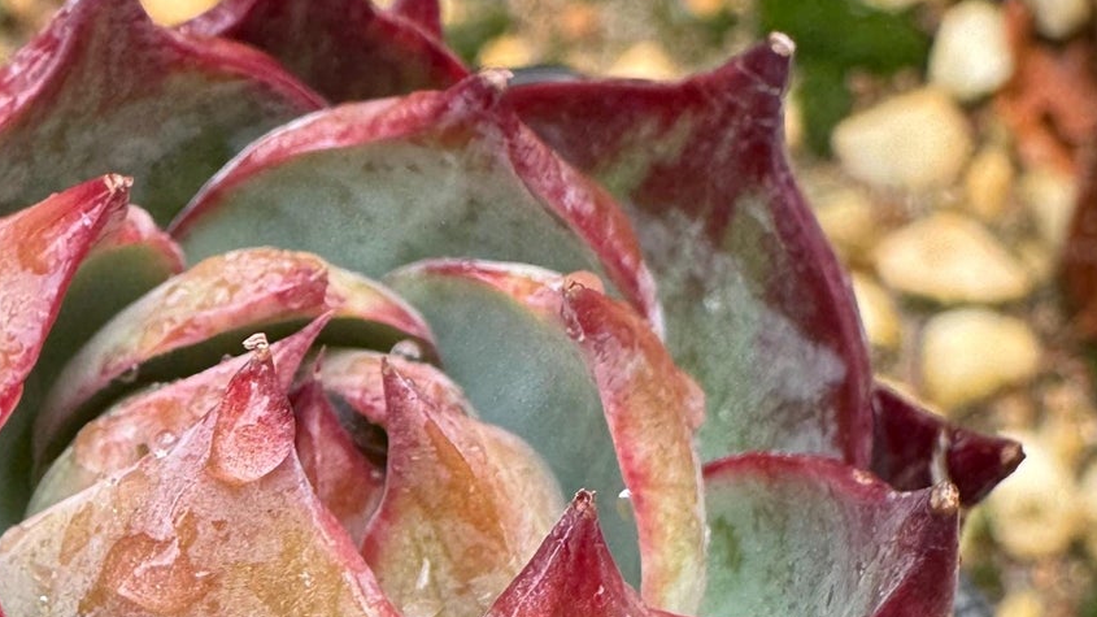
Q: Quick one: depth of the small pebble @ <950, 261>? (in m) No need to be exact.
A: 0.30 m
Q: How far do you reckon the pale green inner leaf @ <47, 165> is from the small pebble @ <950, 261>? (in m) No need to be exact.
A: 0.16 m
Q: Give me the depth of the pale green inner leaf @ <47, 165>. (in m) No need to be exact.
A: 0.17 m
Q: So how much further back is the spot at pixel <909, 8> than the spot at pixel <493, 248>, then? (in m) No need to be exact.
A: 0.14 m
